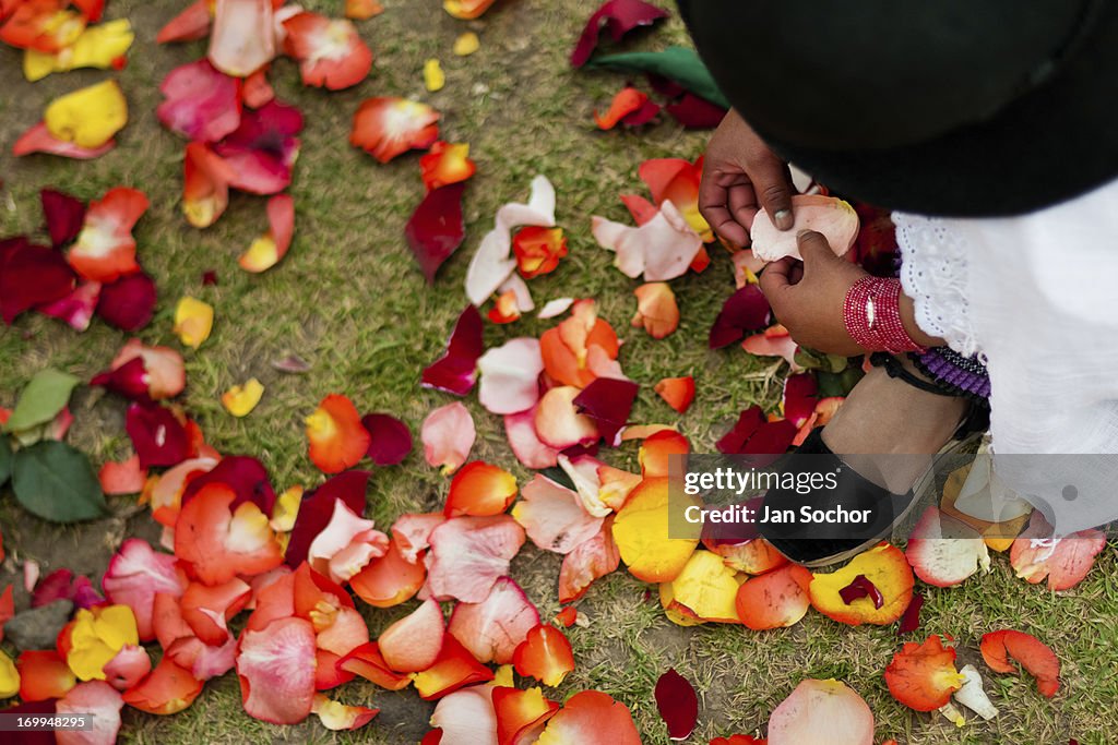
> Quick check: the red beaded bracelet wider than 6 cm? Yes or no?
no
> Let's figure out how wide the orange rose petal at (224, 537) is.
5.8 cm
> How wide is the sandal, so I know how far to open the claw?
8.0 cm
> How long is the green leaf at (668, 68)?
10.0 cm
